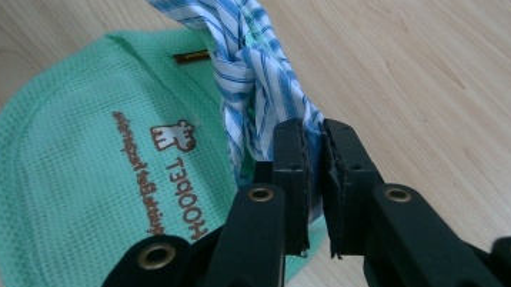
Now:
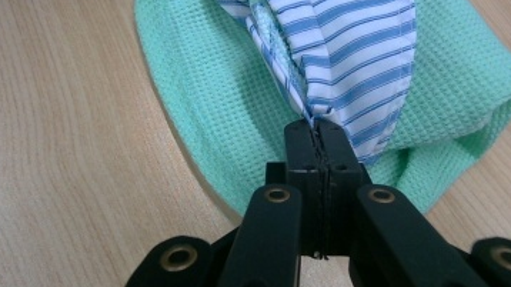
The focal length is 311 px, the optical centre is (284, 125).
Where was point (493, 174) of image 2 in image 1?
[318, 273]
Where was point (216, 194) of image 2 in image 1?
out of view
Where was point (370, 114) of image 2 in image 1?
hidden
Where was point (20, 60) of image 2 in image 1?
out of view
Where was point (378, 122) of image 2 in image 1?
hidden
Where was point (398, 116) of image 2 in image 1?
hidden
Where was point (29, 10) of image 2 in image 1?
out of view
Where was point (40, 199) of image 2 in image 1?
out of view
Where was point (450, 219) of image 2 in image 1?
out of view
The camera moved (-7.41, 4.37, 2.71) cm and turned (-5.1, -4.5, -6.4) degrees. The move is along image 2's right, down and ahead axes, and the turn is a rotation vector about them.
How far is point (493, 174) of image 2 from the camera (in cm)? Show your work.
In image 1: (318, 273)
Lens distortion: small
Corrected for the turn = (318, 273) rotated by (5.1, 4.5, 6.4) degrees = (326, 246)
Parallax in x = 326 - 493 = -167 px
Pixels from centre = 326 - 284 = 42 px
Depth = (focal length * move right - pixels from centre * move ahead) / parallax = (311 * (-7.41) - 42 * 2.71) / (-167) = (-2304.51 - 113.82) / (-167) = -2418.33 / (-167) = 14.5 cm
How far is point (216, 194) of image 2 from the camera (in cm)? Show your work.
In image 1: out of view, so can't triangulate
Depth ~ 11.5 cm
